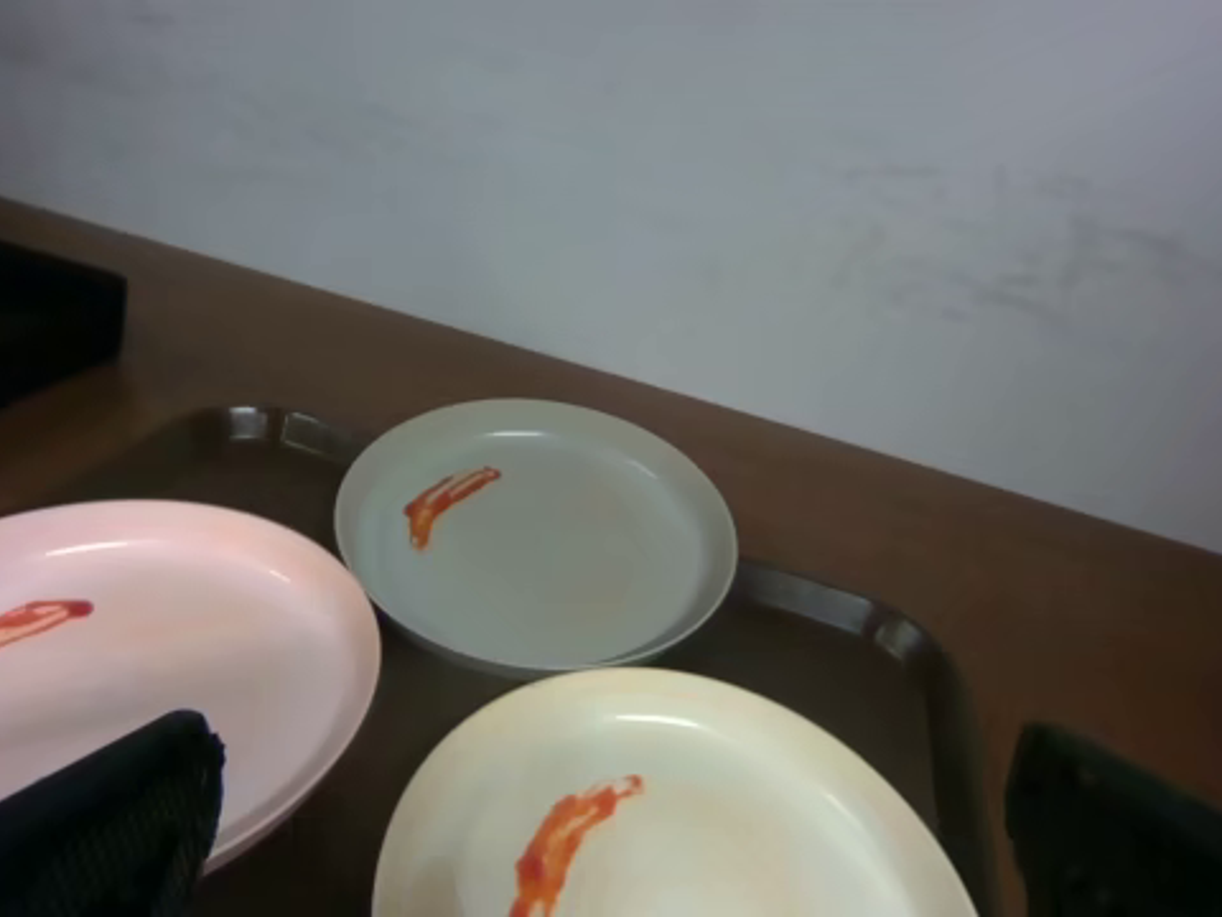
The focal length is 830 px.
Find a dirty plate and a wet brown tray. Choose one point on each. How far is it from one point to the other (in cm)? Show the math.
Dirty plate: pixel (533, 531), depth: about 41.7 cm
Wet brown tray: pixel (800, 640), depth: about 40.0 cm
Gap across the image: about 14.1 cm
Depth gap = 41.7 - 40.0 = 1.7 cm
Distance = sqrt(gap across the image^2 + depth gap^2) = sqrt(14.1^2 + 1.7^2) = 14.2 cm
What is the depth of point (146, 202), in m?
0.675
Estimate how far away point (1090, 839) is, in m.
0.079
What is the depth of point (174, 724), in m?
0.088
